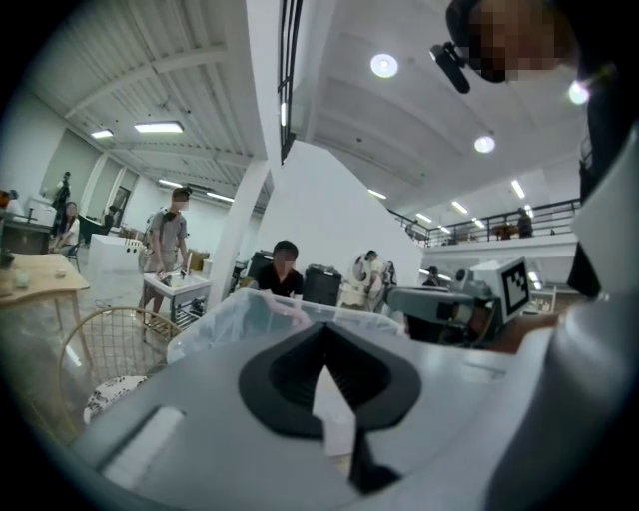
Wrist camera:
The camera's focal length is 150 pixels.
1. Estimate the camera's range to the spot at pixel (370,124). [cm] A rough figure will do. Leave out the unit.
417
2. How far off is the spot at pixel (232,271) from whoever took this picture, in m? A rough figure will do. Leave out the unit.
1.93
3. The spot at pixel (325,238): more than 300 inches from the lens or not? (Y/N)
N
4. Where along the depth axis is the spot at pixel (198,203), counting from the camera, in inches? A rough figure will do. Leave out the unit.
174
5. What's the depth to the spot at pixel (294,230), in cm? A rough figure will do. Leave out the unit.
287
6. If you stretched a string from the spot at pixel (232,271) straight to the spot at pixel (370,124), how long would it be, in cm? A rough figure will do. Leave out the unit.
593
